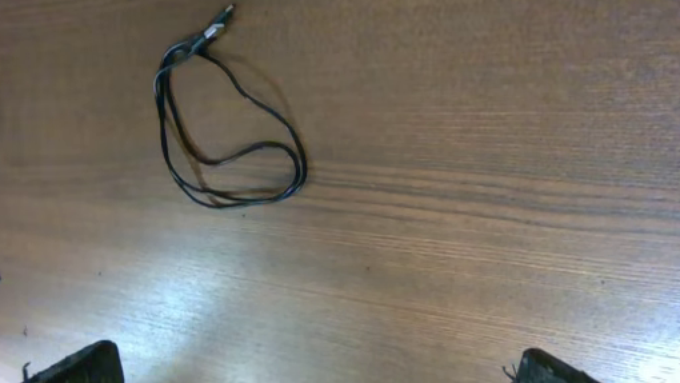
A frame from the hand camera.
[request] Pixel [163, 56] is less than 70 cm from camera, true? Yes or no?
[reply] Yes
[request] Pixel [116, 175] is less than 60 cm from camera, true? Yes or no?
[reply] Yes
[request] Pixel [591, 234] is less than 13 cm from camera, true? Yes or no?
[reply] No
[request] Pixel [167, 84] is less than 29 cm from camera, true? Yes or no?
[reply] No
